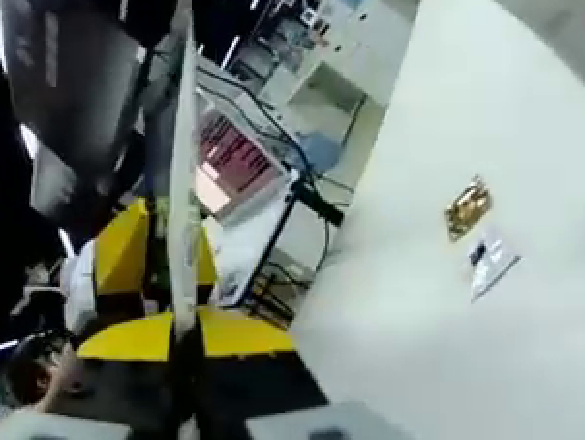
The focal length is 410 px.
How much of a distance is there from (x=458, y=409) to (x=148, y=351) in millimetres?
283

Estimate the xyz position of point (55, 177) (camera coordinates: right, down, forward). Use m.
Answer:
(-0.927, -0.142, 1.404)

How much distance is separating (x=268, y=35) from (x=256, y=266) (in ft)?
16.396

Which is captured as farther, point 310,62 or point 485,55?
point 310,62

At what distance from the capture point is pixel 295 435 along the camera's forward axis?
0.215ft

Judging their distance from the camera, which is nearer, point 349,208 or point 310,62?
point 349,208

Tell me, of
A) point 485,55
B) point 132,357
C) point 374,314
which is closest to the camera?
point 132,357

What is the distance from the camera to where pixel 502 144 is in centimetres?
42.5

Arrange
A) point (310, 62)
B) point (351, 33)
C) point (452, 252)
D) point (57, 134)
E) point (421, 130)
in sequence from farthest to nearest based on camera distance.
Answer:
point (310, 62), point (351, 33), point (57, 134), point (421, 130), point (452, 252)

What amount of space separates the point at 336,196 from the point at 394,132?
2.398 m

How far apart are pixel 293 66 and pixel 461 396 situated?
12.651 ft

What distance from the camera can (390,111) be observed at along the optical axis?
88.0 cm

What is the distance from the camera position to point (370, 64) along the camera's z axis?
2.906 m

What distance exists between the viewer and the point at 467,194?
1.469ft

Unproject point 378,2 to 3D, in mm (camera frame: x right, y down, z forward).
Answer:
(653, -1399, 2433)

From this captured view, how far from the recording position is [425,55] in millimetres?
836

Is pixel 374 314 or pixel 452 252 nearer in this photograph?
pixel 452 252

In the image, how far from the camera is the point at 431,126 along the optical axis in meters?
0.637

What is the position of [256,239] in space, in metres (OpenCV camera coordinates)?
(-0.060, 0.033, 0.690)

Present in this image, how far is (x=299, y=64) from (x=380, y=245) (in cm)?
353.4

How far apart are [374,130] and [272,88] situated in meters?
1.246

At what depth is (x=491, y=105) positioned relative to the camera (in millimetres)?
487

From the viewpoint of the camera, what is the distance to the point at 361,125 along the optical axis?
3674mm
